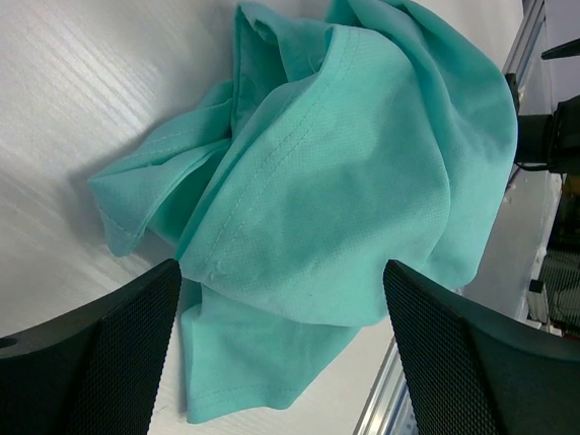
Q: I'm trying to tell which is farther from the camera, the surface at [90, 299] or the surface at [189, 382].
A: The surface at [189, 382]
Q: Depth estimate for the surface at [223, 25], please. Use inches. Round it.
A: Approximately 8 inches
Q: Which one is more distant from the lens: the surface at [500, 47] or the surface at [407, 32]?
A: The surface at [500, 47]
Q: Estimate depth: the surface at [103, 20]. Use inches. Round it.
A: Approximately 6 inches
